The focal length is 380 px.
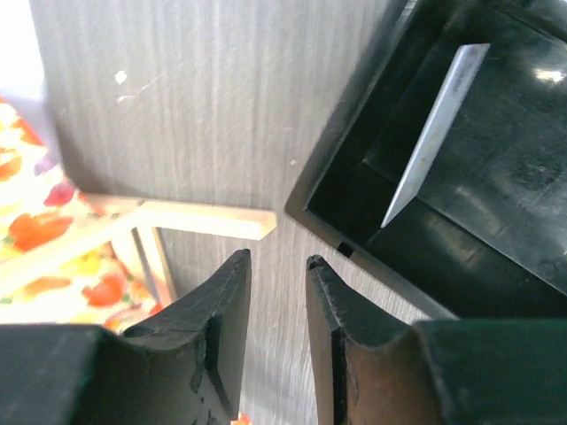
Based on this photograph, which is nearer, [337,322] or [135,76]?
[337,322]

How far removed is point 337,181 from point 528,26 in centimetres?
11.0

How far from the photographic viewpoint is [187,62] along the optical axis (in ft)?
0.888

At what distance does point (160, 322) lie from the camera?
8.0 centimetres

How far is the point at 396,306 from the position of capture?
26.5cm

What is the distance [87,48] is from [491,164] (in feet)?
1.025

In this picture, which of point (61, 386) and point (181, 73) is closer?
point (61, 386)

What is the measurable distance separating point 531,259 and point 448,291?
7.5 cm

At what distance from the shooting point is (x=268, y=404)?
0.384m

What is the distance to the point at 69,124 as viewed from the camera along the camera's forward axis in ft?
1.196

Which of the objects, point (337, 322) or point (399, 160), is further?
point (399, 160)

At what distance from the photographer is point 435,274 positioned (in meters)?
0.174

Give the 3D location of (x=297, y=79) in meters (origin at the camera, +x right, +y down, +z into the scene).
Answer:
(0.009, -0.082, 0.236)

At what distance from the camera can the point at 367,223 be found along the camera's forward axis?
0.183 m

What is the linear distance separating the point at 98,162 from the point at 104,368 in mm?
369

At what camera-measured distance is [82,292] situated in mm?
288

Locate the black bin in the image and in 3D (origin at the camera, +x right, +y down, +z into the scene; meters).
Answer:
(552, 177), at (0.134, -0.017, 0.188)

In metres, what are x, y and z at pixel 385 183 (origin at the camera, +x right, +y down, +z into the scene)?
(0.059, -0.017, 0.222)
